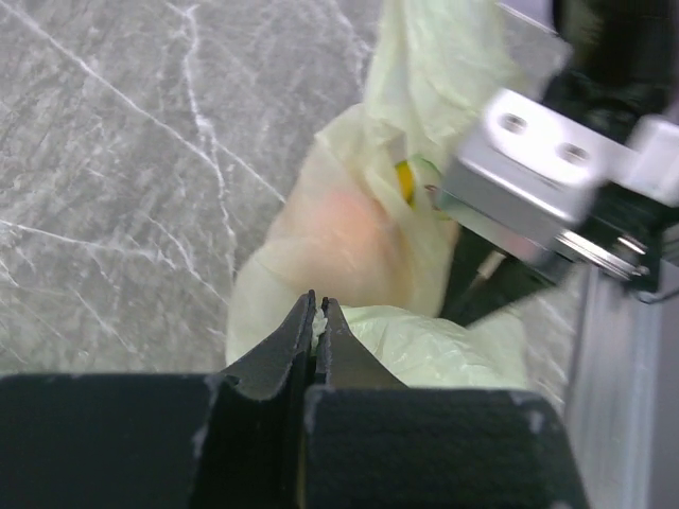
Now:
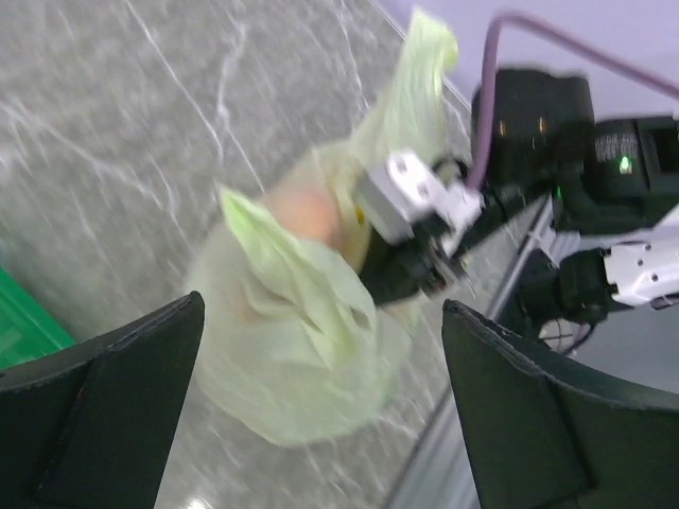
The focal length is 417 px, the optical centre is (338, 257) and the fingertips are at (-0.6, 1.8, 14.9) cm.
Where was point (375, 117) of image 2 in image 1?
[388, 56]
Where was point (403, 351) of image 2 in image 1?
[519, 338]
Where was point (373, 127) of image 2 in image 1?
[393, 69]
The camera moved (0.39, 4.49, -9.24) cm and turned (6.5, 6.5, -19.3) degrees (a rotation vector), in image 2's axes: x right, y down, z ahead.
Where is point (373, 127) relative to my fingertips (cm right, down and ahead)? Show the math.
In image 1: (393, 69)
Lens distortion: small
Corrected for the turn = (393, 69) rotated by (-6.5, -6.5, 19.3) degrees = (393, 144)
Shift in x = 393 - 373 = 20 px
Pixels from centre = 393 - 338 = 55 px
Depth = (focal length * move right - pixels from centre * move ahead) / shift = (417 * 0.39 - 55 * (-9.24)) / 20 = (162.63 - (-508.2)) / 20 = 670.83 / 20 = 33.5 cm
Right of the camera = (x - centre x) * depth / focal length = (373 - 338) * 33.5 / 417 = 2.8 cm
Down from the camera = (y - centre y) * depth / focal length = (127 - 257) * 33.5 / 417 = -10.4 cm
From the fingertips = (right, down, depth) - fingertips = (2.8, -10.4, 33.5) - (-0.6, 1.8, 14.9) = (3.4, -12.2, 18.6) cm
Between the fingers? no
